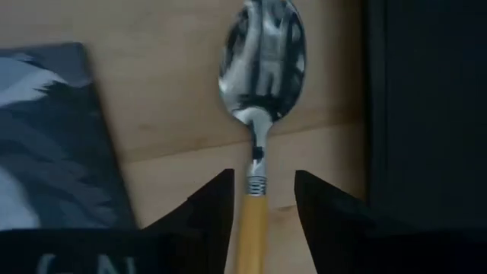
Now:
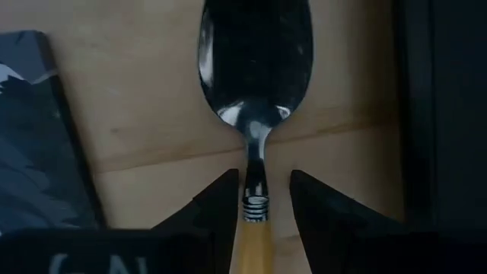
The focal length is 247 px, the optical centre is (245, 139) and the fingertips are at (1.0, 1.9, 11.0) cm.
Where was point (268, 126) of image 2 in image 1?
[270, 122]
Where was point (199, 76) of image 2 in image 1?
[217, 83]
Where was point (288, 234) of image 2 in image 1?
[280, 206]
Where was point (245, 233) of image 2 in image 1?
[246, 205]
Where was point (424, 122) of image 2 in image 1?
[379, 120]
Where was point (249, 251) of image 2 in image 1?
[249, 223]
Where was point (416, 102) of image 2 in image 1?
[375, 106]
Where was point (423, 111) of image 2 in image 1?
[379, 112]
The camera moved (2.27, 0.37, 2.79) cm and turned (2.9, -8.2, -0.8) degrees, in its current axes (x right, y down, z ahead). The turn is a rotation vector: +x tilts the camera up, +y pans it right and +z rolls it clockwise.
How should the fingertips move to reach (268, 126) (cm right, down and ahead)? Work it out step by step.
In image 1: (270, 122)
Lens distortion: small
Without the rotation = (270, 122) rotated by (-2.9, 8.2, 0.8) degrees = (307, 135)
Shift in x = 307 - 268 = 39 px
Pixels from centre = 307 - 245 = 62 px
Depth = (focal length * move right - pixels from centre * move ahead) / shift = (247 * 2.27 - 62 * 2.79) / 39 = (560.69 - 172.98) / 39 = 387.71 / 39 = 9.9 cm
Right of the camera = (x - centre x) * depth / focal length = (268 - 245) * 9.9 / 247 = 0.9 cm
Down from the camera = (y - centre y) * depth / focal length = (126 - 139) * 9.9 / 247 = -0.5 cm
Offset = (right, down, depth) - fingertips = (0.9, -0.5, 9.9) - (1.0, 1.9, 11.0) = (-0.1, -2.4, -1.1) cm
Between the fingers? no
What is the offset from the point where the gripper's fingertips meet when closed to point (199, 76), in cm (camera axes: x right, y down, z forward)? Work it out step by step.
In image 1: (217, 83)
Lens distortion: small
Without the rotation = (217, 83) rotated by (-2.9, 8.2, 0.8) degrees = (253, 96)
Shift in x = 253 - 199 = 54 px
Pixels from centre = 253 - 245 = 8 px
Depth = (focal length * move right - pixels from centre * move ahead) / shift = (247 * 2.27 - 8 * 2.79) / 54 = (560.69 - 22.32) / 54 = 538.37 / 54 = 10.0 cm
Right of the camera = (x - centre x) * depth / focal length = (199 - 245) * 10.0 / 247 = -1.9 cm
Down from the camera = (y - centre y) * depth / focal length = (76 - 139) * 10.0 / 247 = -2.6 cm
Offset = (right, down, depth) - fingertips = (-1.9, -2.6, 10.0) - (1.0, 1.9, 11.0) = (-2.9, -4.5, -1.0) cm
Between the fingers? no
